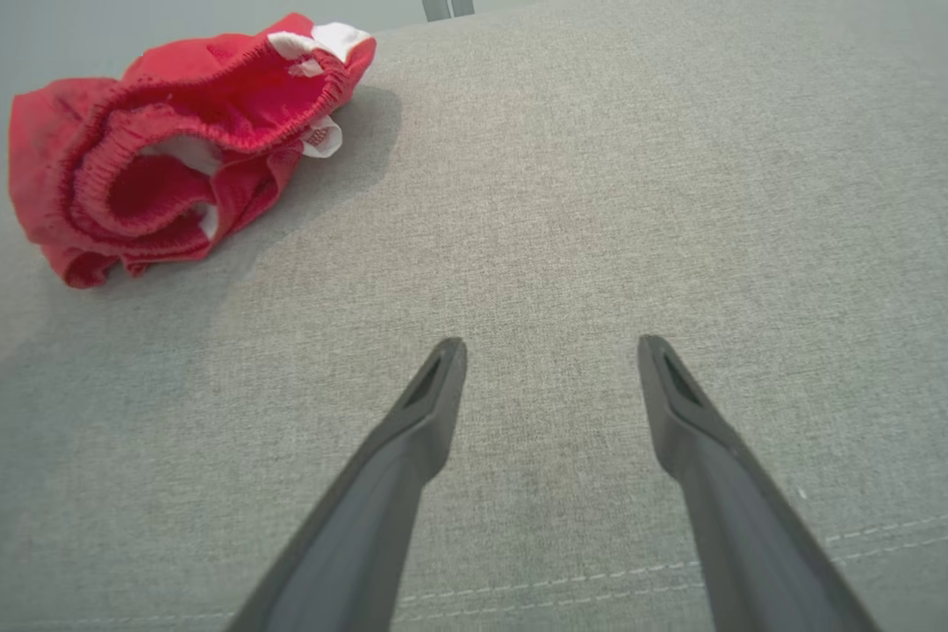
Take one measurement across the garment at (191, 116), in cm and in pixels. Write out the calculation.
Real span ≈ 9.6 cm
Opposite edges: (167, 44), (231, 233)
Span in pixels = √((231 - 167)² + (233 - 44)²) = 200 px
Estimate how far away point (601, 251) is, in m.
0.19
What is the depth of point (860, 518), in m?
0.14
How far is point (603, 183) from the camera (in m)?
0.21
